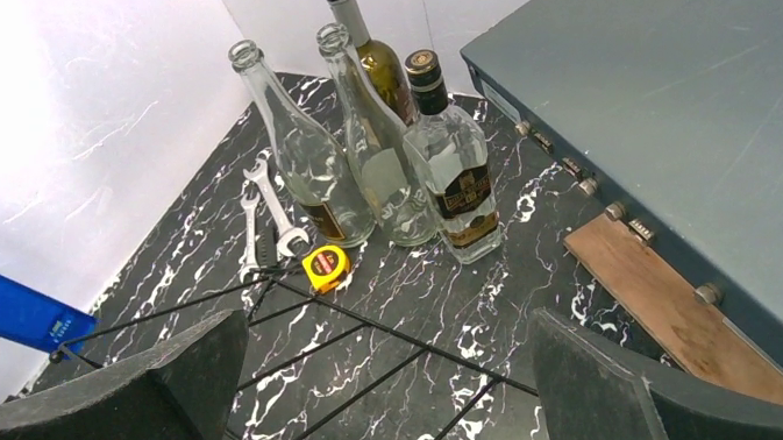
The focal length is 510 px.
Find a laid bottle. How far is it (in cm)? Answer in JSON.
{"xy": [311, 161], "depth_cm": 56.9}
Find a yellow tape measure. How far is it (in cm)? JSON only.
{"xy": [325, 264], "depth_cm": 66.7}
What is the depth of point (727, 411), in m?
0.070
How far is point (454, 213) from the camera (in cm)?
53.9
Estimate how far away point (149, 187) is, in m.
0.877
